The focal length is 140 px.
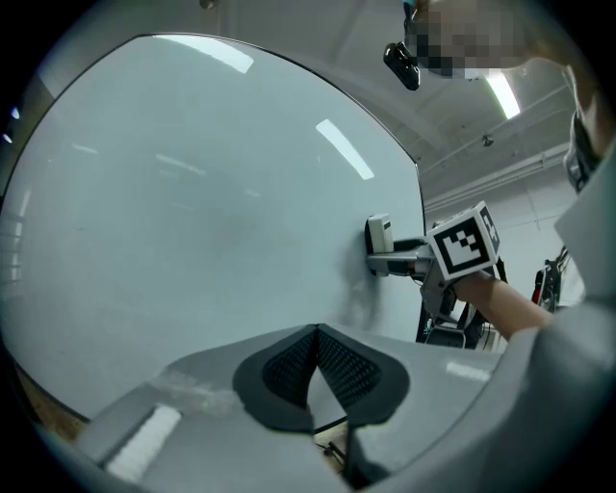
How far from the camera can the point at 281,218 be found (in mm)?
193

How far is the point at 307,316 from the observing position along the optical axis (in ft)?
0.626

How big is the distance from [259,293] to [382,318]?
0.259 metres

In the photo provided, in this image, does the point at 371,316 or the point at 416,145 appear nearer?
the point at 371,316

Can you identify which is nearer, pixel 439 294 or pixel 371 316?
pixel 439 294

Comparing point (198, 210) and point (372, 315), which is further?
point (372, 315)

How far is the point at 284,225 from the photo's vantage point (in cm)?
19.4

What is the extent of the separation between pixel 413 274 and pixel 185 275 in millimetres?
295

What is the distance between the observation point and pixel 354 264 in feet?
0.813

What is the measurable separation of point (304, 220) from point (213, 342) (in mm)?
196

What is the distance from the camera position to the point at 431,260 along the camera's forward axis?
16.6 cm

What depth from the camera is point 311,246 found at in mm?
211

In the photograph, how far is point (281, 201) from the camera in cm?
19.5

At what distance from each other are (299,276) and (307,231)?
0.066 metres

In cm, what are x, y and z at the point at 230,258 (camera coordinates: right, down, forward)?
(-9.3, 1.2, 15.4)

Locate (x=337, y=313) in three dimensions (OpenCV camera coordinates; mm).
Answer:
(42, 104, 217)

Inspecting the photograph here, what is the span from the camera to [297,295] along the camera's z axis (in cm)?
18.9
